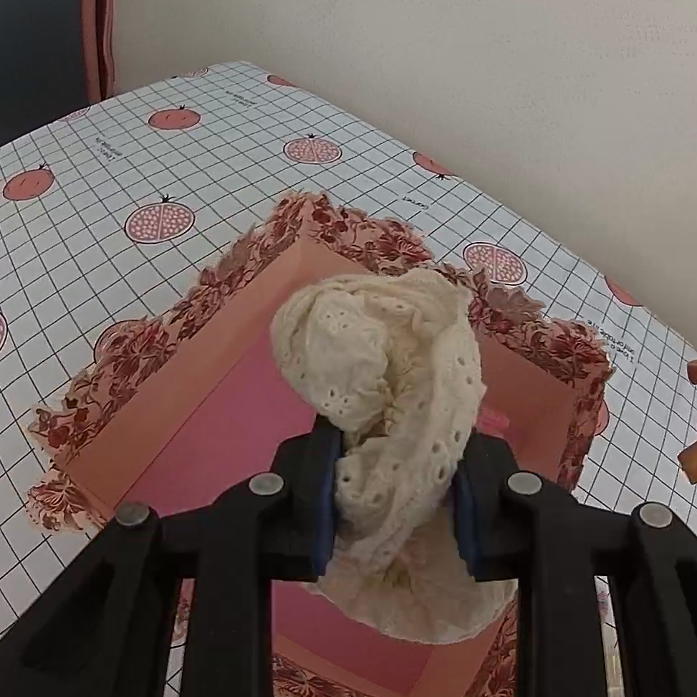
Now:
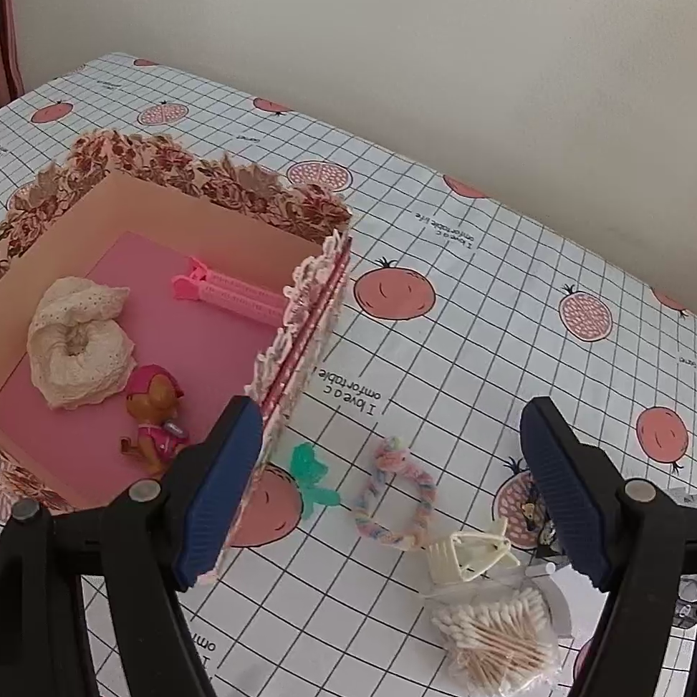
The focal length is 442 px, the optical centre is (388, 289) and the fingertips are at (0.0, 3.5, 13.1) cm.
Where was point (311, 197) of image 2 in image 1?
[570, 334]
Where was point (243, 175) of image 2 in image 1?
[497, 294]
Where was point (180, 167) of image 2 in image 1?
[410, 262]
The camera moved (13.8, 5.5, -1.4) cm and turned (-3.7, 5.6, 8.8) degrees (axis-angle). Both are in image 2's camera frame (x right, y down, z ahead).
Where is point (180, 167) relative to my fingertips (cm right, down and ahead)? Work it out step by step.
Same point in image 1: (410, 262)
Lens distortion: too large to triangulate
Depth by eye ≈ 29.6 cm
Right of the camera ≈ -15.6 cm
Down from the camera ≈ -9.2 cm
Offset = (right, down, depth) - fingertips = (-15.6, -9.2, 29.6) - (0.0, 3.5, 13.1) = (-15.6, -12.7, 16.5) cm
Between the fingers? no
